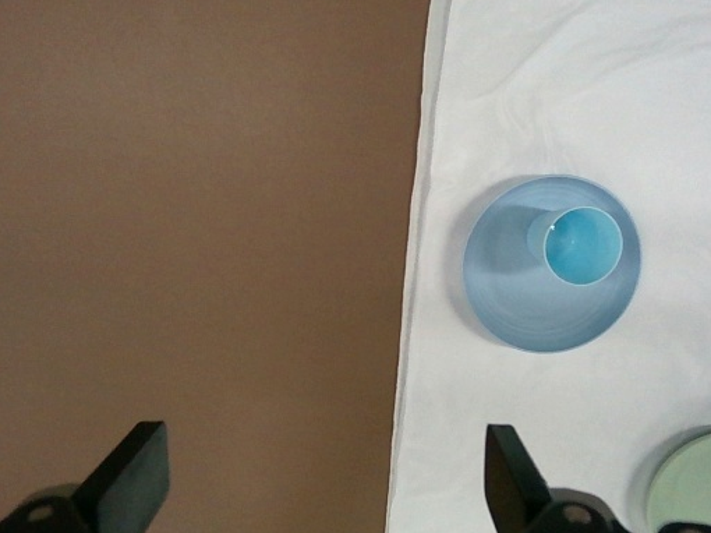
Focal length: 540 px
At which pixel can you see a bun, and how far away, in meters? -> not found
